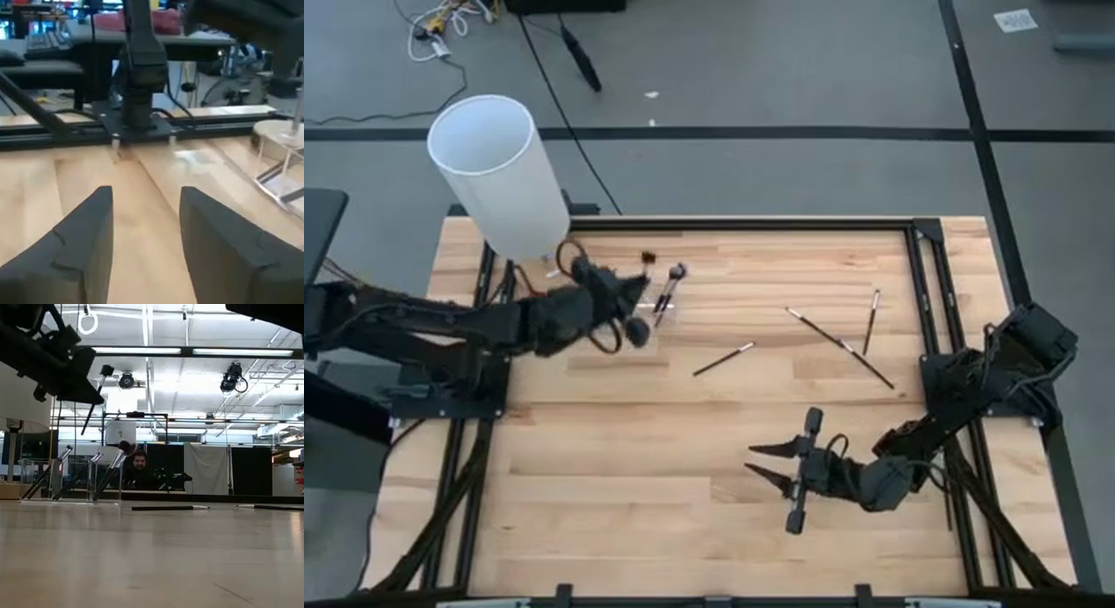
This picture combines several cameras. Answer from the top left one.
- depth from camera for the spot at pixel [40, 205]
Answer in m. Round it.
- 0.43 meters
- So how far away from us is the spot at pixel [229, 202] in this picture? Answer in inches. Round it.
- 19 inches
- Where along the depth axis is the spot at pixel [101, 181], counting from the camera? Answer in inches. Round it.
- 19 inches
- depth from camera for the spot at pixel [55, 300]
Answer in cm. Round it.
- 4 centimeters
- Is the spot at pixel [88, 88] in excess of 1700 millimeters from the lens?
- No
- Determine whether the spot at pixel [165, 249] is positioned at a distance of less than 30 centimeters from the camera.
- No
